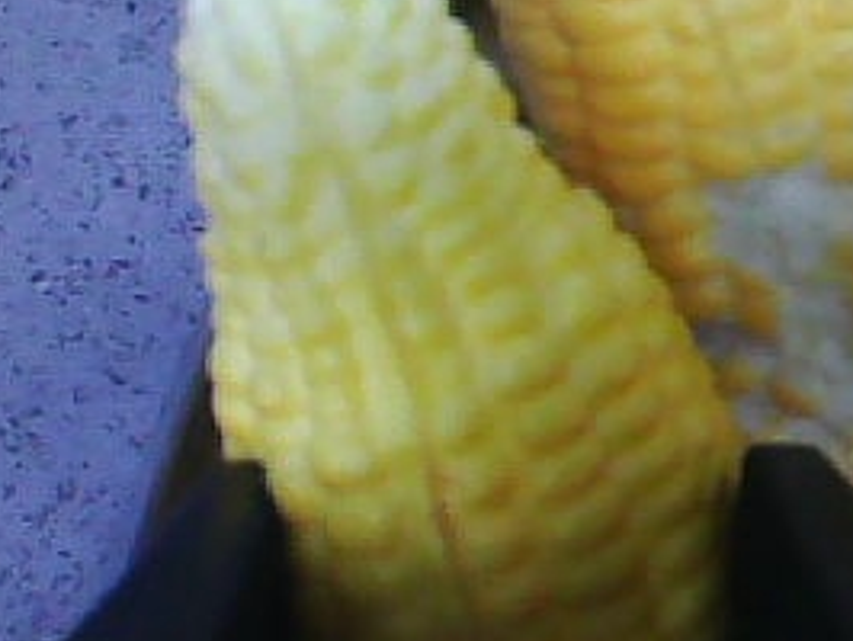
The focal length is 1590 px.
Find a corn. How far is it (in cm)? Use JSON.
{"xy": [469, 392], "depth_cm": 10.9}
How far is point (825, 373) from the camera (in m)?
0.132
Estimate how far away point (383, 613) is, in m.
0.111
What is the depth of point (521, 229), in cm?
11.3
